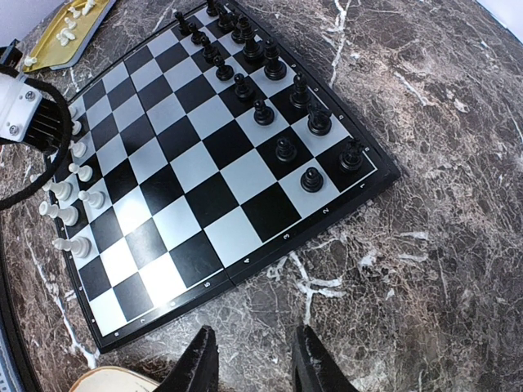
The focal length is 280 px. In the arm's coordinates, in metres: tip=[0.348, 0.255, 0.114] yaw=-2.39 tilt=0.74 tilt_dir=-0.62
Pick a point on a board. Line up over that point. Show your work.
Board: at (202, 208)
Going straight down, the gripper lands at: (281, 307)
Offset right in the image ~ -0.056 m
Offset up in the image ~ 0.072 m
Image right, in the arm's axes = (cos(yaw), sin(yaw)) = (cos(-2.39), sin(-2.39)) = (-0.731, -0.683)
Image up, in the arm's axes = (-sin(yaw), cos(yaw)) = (0.683, -0.731)
Move = offset right * image right + offset up * image up = -0.056 * (-0.731, -0.683) + 0.072 * (0.683, -0.731) = (0.090, -0.014) m
New position = tip + move = (0.348, 0.255) + (0.090, -0.014) = (0.438, 0.241) m
Length of the move = sqrt(0.090**2 + (-0.014)**2) = 0.091 m
Lined up before moving (within 0.02 m)? 0.091 >= 0.02, so no
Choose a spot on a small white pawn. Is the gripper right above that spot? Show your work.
Small white pawn: at (68, 214)
Going straight down, the gripper lands at: (281, 307)
Offset right in the image ~ -0.190 m
Offset up in the image ~ 0.069 m
Image right, in the arm's axes = (cos(yaw), sin(yaw)) = (cos(-2.39), sin(-2.39)) = (-0.731, -0.683)
Image up, in the arm's axes = (-sin(yaw), cos(yaw)) = (0.683, -0.731)
Move = offset right * image right + offset up * image up = -0.190 * (-0.731, -0.683) + 0.069 * (0.683, -0.731) = (0.186, 0.079) m
New position = tip + move = (0.348, 0.255) + (0.186, 0.079) = (0.534, 0.334) m
Length of the move = sqrt(0.186**2 + 0.079**2) = 0.202 m
Lined up (within 0.02 m)? 0.202 >= 0.02, so no
